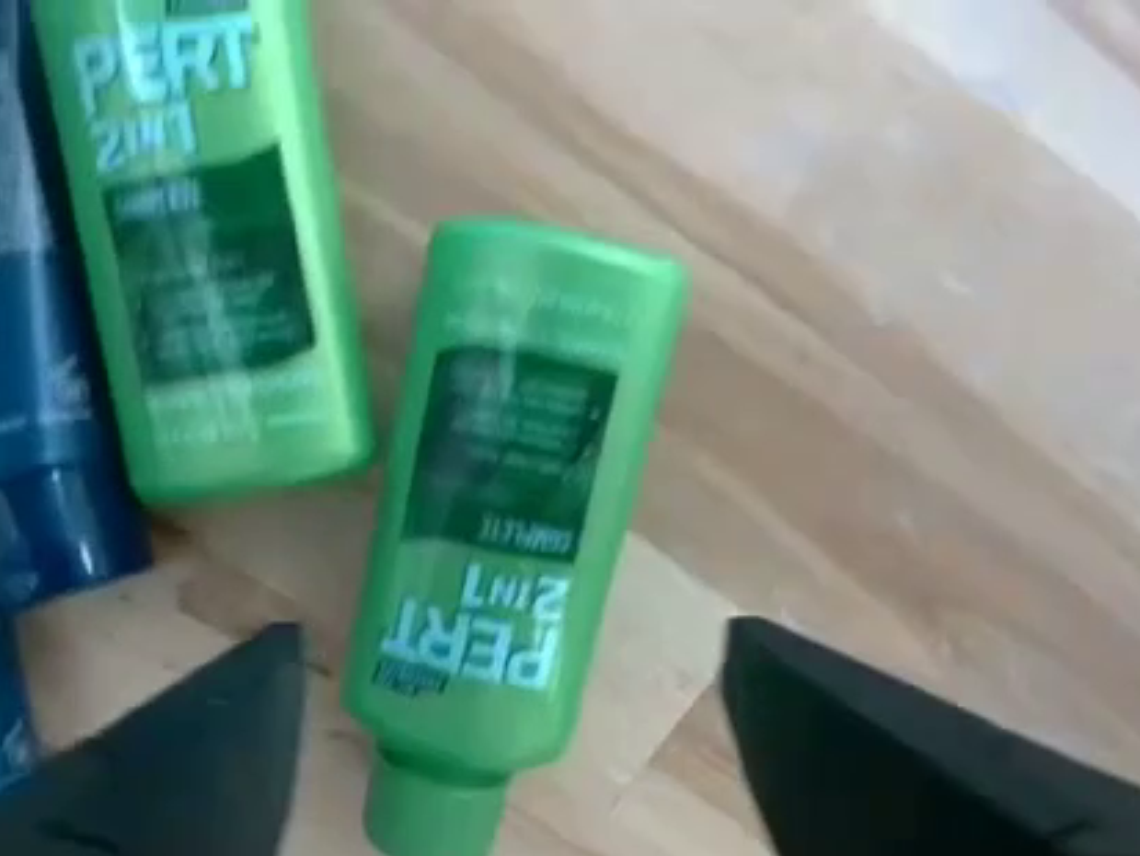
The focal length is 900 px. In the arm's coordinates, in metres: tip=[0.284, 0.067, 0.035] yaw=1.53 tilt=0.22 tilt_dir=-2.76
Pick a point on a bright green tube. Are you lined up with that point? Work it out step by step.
Bright green tube: at (553, 305)
Going straight down, the gripper lands at: (531, 615)
Offset right in the picture ≈ 0.002 m
Offset up in the picture ≈ 0.043 m
Picture right, in the arm's axes = (cos(yaw), sin(yaw)) = (cos(1.53), sin(1.53)) = (0.041, 0.999)
Picture up, in the arm's axes = (-sin(yaw), cos(yaw)) = (-0.999, 0.041)
Move = offset right × picture right + offset up × picture up = 0.002 × (0.041, 0.999) + 0.043 × (-0.999, 0.041) = (-0.043, 0.004) m
Target = tip + move = (0.284, 0.067) + (-0.043, 0.004) = (0.241, 0.071) m
Distance to move = √((-0.043)² + 0.004²) = 0.043 m
Lined up (within 0.02 m)? 0.043 ≥ 0.02, so no
